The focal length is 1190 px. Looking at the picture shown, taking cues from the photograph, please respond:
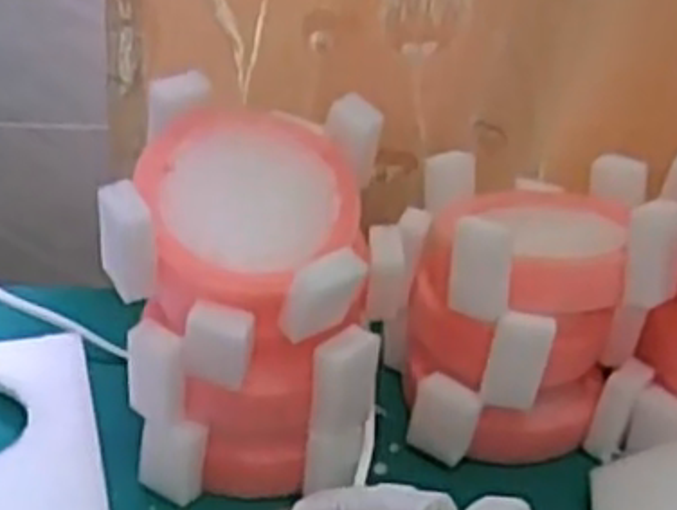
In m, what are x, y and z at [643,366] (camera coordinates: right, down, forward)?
(0.150, 0.056, 0.602)

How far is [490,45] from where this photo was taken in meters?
0.67

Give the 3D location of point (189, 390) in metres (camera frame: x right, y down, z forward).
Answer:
(-0.066, 0.060, 0.525)

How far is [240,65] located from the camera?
0.68 meters

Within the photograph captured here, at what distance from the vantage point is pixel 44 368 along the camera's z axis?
0.60 m

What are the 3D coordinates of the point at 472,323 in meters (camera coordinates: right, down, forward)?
(0.062, 0.033, 0.568)

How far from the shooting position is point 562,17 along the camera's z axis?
0.64 metres

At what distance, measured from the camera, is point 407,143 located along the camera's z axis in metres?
0.72

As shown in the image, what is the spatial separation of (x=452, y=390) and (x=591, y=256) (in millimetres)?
90

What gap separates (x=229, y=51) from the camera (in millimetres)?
680

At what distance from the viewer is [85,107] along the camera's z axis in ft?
2.65

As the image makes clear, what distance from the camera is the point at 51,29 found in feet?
2.56

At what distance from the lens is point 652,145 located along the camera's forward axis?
0.67 meters
